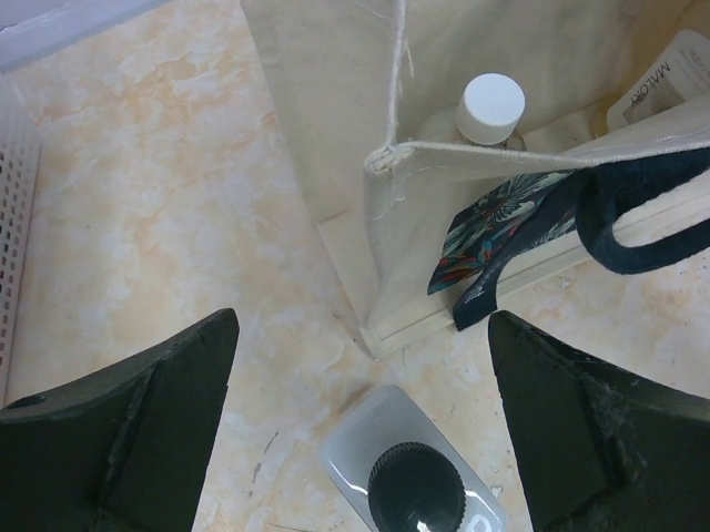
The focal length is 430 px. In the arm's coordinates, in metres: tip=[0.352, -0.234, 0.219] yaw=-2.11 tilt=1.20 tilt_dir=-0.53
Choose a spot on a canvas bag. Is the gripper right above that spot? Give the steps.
Canvas bag: at (423, 47)
Spot straight below the gripper: (369, 372)
Gap right in the picture ≈ 0.036 m
Gap up in the picture ≈ 0.195 m
Picture right, in the arm's axes = (cos(yaw), sin(yaw)) = (cos(-2.11), sin(-2.11)) = (-0.513, -0.858)
Picture up, in the arm's axes = (-sin(yaw), cos(yaw)) = (0.858, -0.513)
Move = gap right · picture right + gap up · picture up = 0.036 · (-0.513, -0.858) + 0.195 · (0.858, -0.513) = (0.149, -0.131) m
Target = tip + move = (0.352, -0.234) + (0.149, -0.131) = (0.501, -0.365) m
Length of the move = √(0.149² + (-0.131)²) = 0.198 m
Lined up (within 0.02 m)? 0.198 ≥ 0.02, so no
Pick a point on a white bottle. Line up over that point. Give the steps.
White bottle: at (484, 119)
Spot straight below the gripper: (369, 372)
Gap right in the picture ≈ 0.057 m
Gap up in the picture ≈ 0.104 m
Picture right, in the arm's axes = (cos(yaw), sin(yaw)) = (cos(-2.11), sin(-2.11)) = (-0.513, -0.858)
Picture up, in the arm's axes = (-sin(yaw), cos(yaw)) = (0.858, -0.513)
Move = gap right · picture right + gap up · picture up = 0.057 · (-0.513, -0.858) + 0.104 · (0.858, -0.513) = (0.060, -0.102) m
Target = tip + move = (0.352, -0.234) + (0.060, -0.102) = (0.412, -0.336) m
Length of the move = √(0.060² + (-0.102)²) = 0.118 m
Already lined up (within 0.02 m)? 0.118 ≥ 0.02, so no
